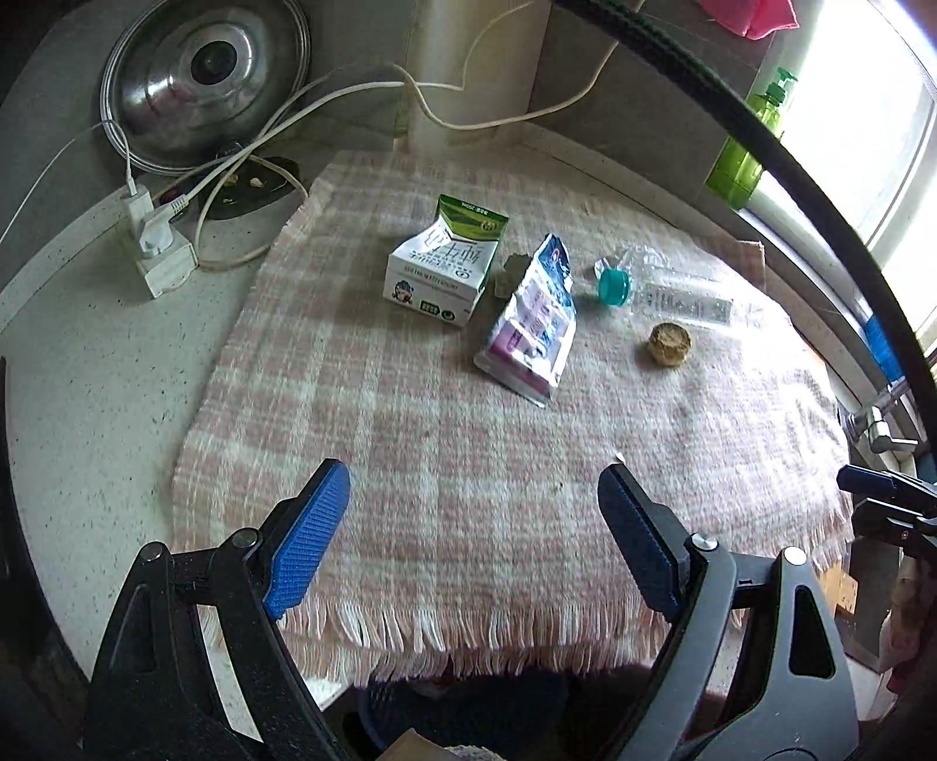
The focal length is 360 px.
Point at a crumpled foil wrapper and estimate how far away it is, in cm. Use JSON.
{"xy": [533, 328], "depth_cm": 24.6}
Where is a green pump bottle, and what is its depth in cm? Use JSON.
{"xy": [736, 175], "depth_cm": 41.5}
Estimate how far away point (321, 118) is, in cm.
41.3
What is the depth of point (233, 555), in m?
0.06
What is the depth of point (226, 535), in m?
0.15
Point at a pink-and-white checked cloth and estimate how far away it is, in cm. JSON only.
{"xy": [469, 445], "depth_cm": 20.7}
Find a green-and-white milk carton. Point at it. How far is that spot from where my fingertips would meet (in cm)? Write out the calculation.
Where the fingertips would meet: pixel (469, 466), depth ~ 13.1 cm
Green-and-white milk carton: pixel (443, 267), depth ~ 23.1 cm
Ahead = object depth - fingertip depth = 23.1 - 13.1 = 10.0 cm
Right of the fingertips ~ -1.7 cm
Down from the fingertips ~ -10.3 cm
Distance = sqrt(ahead**2 + right**2 + down**2) = sqrt(10.0**2 + (-1.7)**2 + (-10.3)**2) = 14.5 cm
